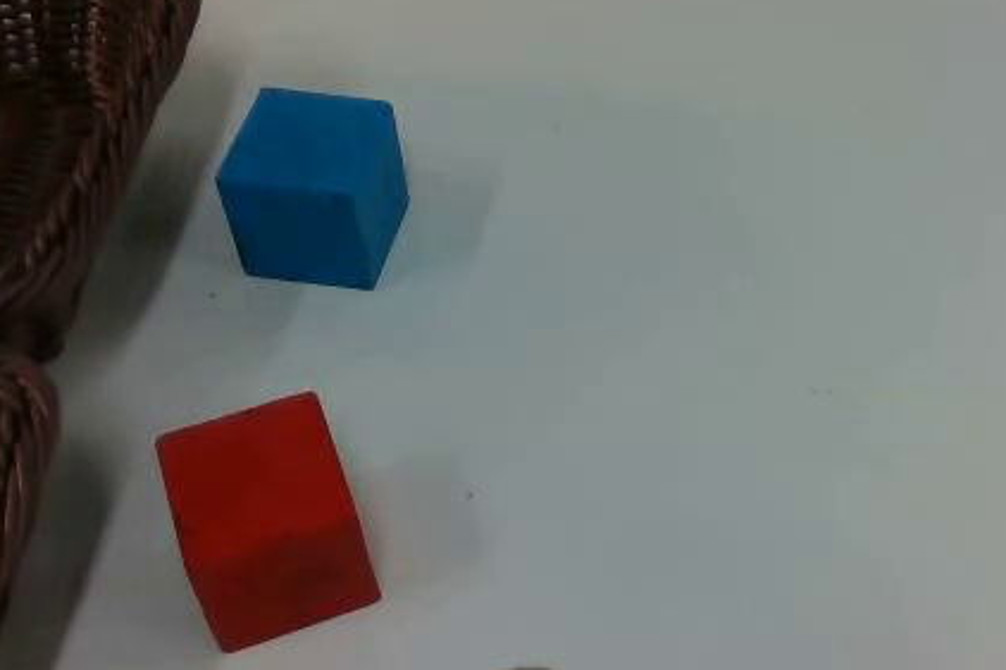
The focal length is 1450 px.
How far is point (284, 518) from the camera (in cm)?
40.1
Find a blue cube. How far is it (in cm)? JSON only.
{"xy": [311, 175], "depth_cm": 49.3}
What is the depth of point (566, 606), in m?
0.44
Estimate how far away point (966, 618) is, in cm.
43.1
